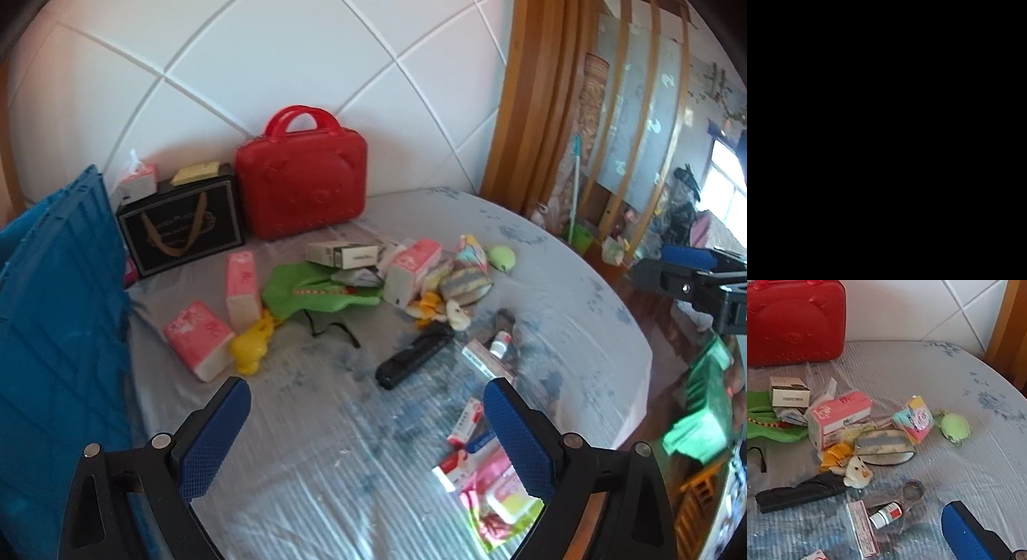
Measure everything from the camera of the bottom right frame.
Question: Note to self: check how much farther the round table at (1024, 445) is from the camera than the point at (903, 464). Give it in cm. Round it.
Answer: around 10 cm

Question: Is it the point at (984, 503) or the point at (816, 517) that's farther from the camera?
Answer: the point at (984, 503)

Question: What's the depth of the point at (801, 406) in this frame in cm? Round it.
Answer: around 50 cm

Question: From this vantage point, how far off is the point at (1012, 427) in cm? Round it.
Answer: around 66 cm

